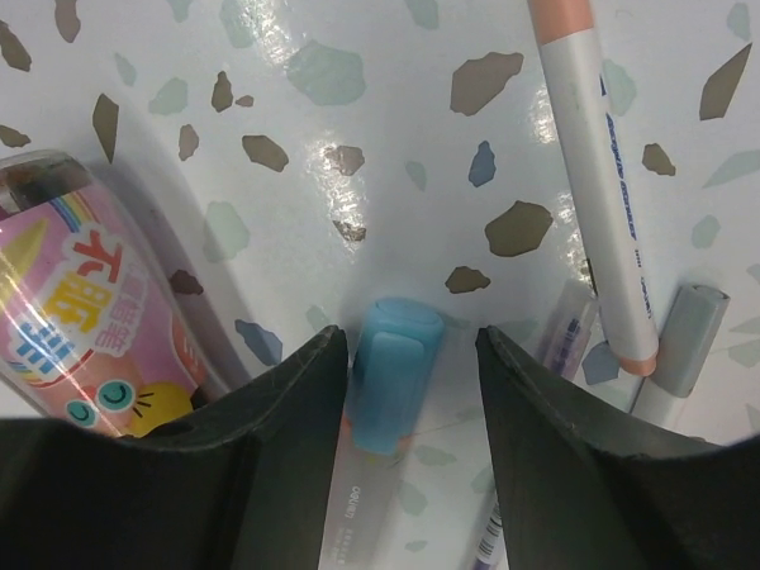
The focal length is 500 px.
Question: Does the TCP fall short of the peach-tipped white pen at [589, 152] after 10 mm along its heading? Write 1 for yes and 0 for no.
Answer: 1

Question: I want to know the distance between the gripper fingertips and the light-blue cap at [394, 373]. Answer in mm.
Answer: 14 mm.

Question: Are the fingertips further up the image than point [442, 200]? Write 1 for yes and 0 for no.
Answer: 0.

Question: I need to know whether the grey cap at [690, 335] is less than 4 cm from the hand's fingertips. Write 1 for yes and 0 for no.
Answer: 0

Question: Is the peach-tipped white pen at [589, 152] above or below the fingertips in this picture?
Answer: Above.

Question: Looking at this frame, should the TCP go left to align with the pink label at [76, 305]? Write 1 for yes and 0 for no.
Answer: 1

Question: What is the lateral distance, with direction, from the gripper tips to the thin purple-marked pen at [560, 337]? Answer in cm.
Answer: Right by 4.5 cm.

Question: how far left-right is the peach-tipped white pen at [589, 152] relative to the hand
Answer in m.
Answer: Right by 0.046 m.

